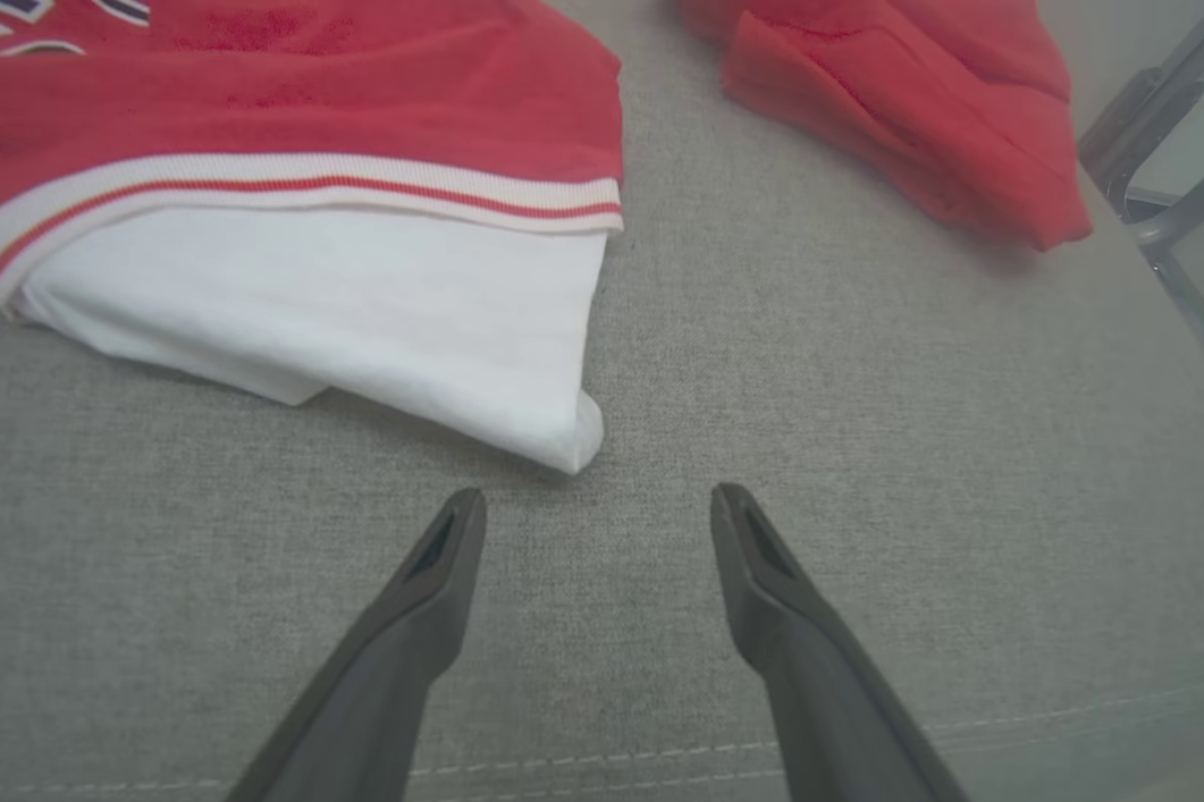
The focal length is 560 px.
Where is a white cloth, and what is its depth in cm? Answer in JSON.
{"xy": [421, 310], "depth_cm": 12.5}
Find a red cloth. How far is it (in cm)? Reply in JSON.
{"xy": [925, 81], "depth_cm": 17.3}
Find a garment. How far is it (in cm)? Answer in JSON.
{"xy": [143, 162], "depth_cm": 11.6}
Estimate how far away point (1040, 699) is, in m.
0.130
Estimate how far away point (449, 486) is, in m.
0.122
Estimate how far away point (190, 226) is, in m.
0.117
